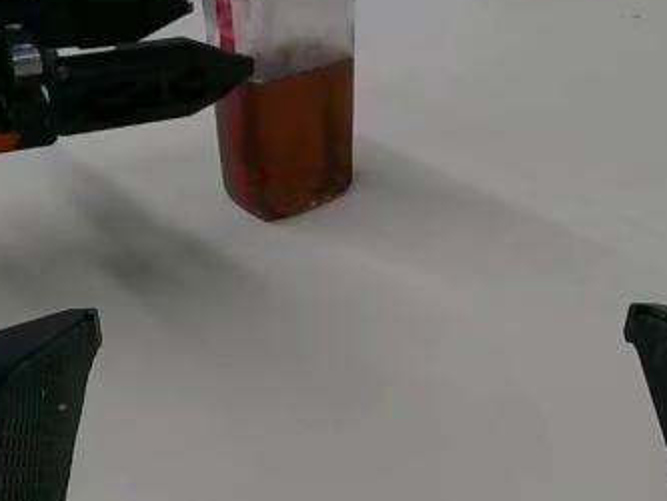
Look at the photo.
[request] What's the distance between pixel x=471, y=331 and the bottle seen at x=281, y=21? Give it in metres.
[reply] around 0.146 m
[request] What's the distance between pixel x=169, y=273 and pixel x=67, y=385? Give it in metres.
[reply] around 0.262 m
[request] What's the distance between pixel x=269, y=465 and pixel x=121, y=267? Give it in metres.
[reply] around 0.133 m
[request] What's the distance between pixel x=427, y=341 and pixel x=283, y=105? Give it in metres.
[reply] around 0.118 m
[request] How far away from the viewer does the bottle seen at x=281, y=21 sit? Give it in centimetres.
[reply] around 32.3 cm
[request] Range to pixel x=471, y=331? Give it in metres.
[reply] around 0.312 m
